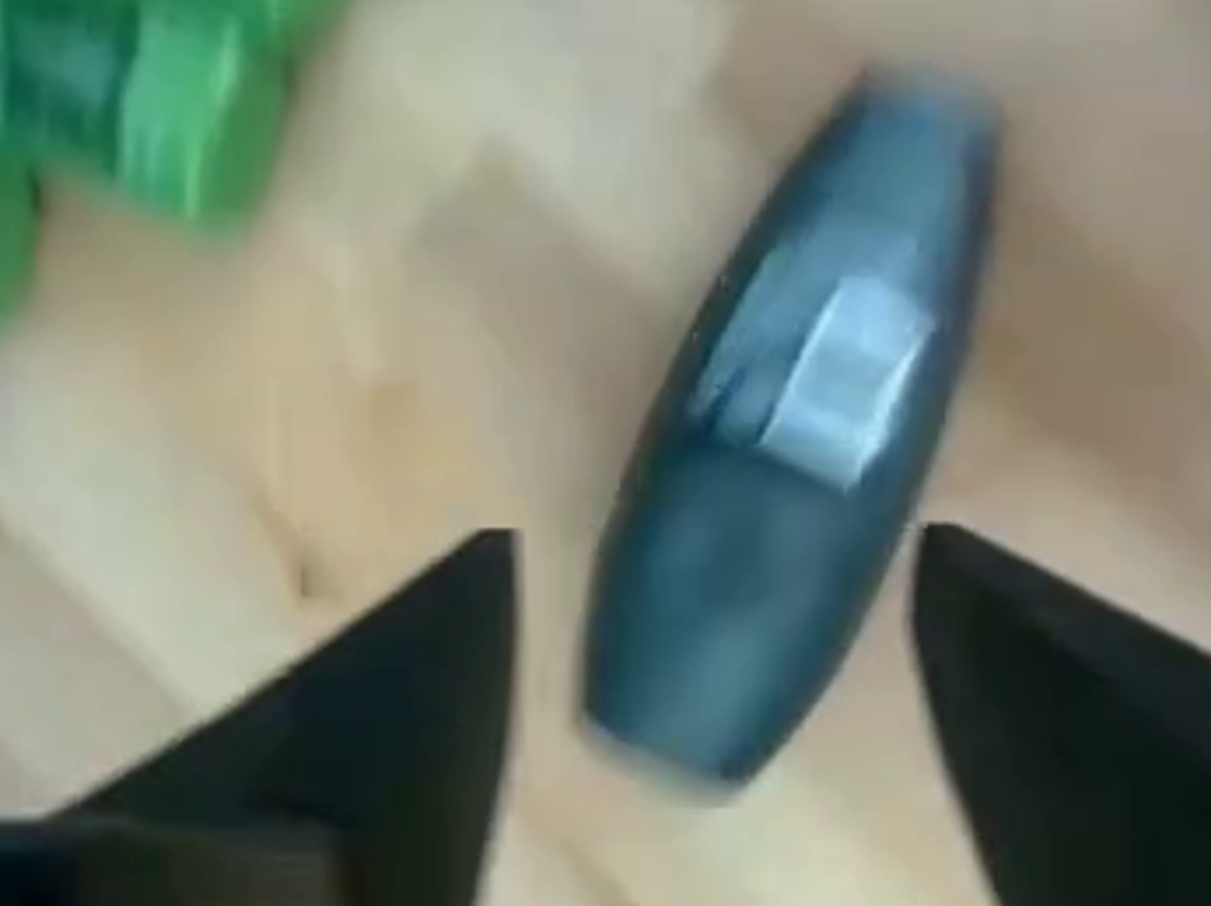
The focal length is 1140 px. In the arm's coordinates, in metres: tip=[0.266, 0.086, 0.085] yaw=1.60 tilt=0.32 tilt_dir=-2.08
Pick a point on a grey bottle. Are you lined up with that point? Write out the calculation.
Grey bottle: at (785, 439)
Where the gripper would land: (814, 455)
Offset right in the image ~ -0.004 m
Offset up in the image ~ 0.002 m
Image right, in the arm's axes = (cos(yaw), sin(yaw)) = (cos(1.60), sin(1.60)) = (-0.029, 1.000)
Image up, in the arm's axes = (-sin(yaw), cos(yaw)) = (-1.000, -0.029)
Move = offset right * image right + offset up * image up = -0.004 * (-0.029, 1.000) + 0.002 * (-1.000, -0.029) = (-0.002, -0.004) m
New position = tip + move = (0.266, 0.086) + (-0.002, -0.004) = (0.264, 0.082) m
Length of the move = sqrt((-0.002)**2 + (-0.004)**2) = 0.004 m
Lined up (within 0.02 m)? 0.004 < 0.02, so yes
